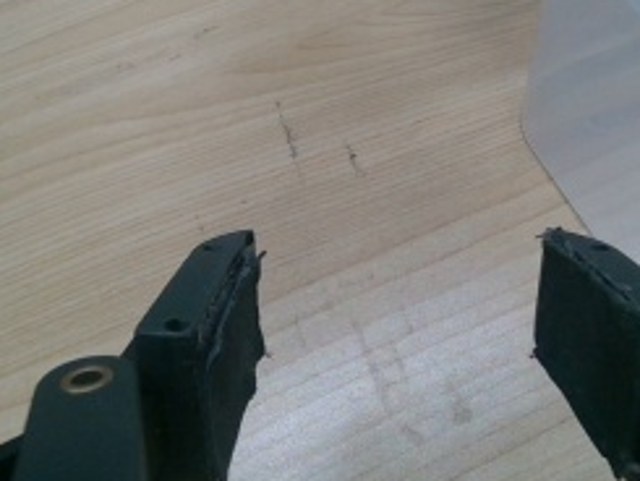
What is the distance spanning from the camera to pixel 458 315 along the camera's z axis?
18.6cm

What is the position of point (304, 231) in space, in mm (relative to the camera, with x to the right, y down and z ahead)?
(-6, -3, 209)

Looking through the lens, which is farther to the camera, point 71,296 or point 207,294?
point 71,296

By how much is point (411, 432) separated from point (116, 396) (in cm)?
12.7

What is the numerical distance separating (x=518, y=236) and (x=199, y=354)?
148 mm

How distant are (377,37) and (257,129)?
0.216 feet

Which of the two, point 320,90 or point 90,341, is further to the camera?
point 320,90

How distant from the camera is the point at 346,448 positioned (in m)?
0.175

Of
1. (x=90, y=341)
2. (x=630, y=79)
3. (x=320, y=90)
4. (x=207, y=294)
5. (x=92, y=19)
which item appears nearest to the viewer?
(x=207, y=294)

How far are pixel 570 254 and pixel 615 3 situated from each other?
0.250ft

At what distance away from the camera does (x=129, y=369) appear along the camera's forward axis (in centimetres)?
7.0

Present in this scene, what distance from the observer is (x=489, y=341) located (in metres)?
0.180

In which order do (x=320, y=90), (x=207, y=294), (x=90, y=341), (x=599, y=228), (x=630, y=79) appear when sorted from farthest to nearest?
(x=320, y=90) > (x=90, y=341) > (x=599, y=228) > (x=630, y=79) > (x=207, y=294)

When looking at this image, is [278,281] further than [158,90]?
No

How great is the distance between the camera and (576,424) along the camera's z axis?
0.544ft

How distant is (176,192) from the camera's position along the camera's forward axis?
0.744ft

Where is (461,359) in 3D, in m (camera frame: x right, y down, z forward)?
(0.045, 0.038, 0.180)

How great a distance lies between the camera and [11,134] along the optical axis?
255 mm

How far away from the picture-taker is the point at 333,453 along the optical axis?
0.175m

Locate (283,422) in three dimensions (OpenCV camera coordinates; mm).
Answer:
(-12, 58, 182)

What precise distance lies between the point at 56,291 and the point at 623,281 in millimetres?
198

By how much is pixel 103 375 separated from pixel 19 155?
21.5 cm

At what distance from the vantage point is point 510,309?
18.3 centimetres
